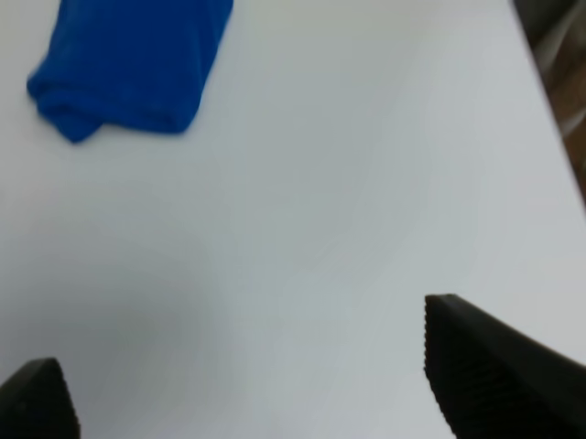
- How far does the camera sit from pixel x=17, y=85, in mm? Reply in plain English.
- The camera is separated from pixel x=17, y=85 by 375 mm.
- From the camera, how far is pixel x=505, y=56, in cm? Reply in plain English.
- Looking through the camera, pixel x=505, y=56 is about 41.3 cm away.
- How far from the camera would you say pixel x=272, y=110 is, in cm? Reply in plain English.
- The z-distance from the camera to pixel x=272, y=110 is 38.1 cm.
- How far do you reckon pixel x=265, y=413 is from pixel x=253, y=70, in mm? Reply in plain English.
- The distance separating pixel x=265, y=413 and pixel x=253, y=70 is roughly 231 mm.
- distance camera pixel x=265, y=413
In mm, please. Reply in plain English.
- In this image, the depth of pixel x=265, y=413 is roughly 302 mm.
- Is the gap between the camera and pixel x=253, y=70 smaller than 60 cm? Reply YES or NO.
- YES
